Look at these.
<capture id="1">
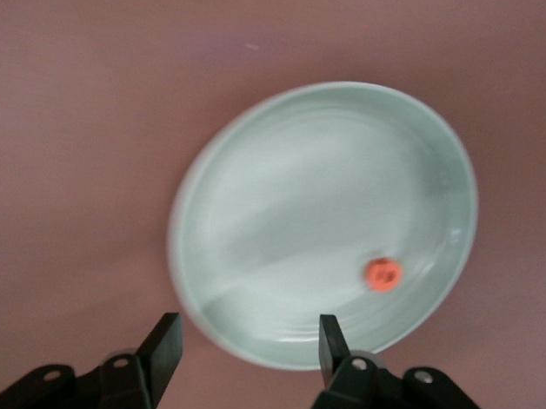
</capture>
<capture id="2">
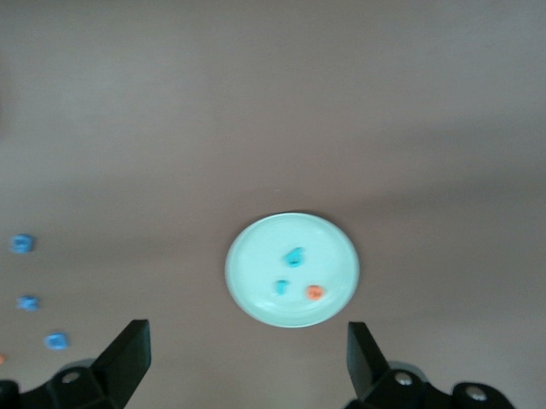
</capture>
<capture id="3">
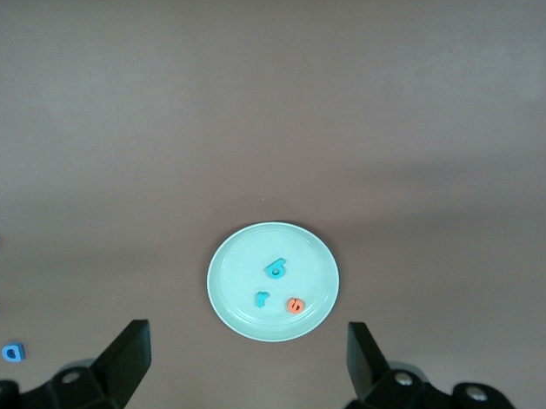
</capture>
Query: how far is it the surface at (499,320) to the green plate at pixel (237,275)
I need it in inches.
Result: approximately 17 inches
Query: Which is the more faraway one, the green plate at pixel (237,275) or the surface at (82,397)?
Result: the green plate at pixel (237,275)
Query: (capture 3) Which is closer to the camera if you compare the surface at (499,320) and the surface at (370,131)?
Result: the surface at (370,131)
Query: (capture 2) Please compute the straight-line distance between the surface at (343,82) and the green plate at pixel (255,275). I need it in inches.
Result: approximately 12 inches
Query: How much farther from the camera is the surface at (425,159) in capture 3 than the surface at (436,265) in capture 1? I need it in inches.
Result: 10 inches
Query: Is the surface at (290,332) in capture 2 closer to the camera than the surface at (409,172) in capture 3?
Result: nope
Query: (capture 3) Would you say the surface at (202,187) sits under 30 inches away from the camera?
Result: yep
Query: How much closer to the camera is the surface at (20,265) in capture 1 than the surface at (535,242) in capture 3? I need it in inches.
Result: 12 inches
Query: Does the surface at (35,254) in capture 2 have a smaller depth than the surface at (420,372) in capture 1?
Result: nope
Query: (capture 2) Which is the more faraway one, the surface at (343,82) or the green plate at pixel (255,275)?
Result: the green plate at pixel (255,275)
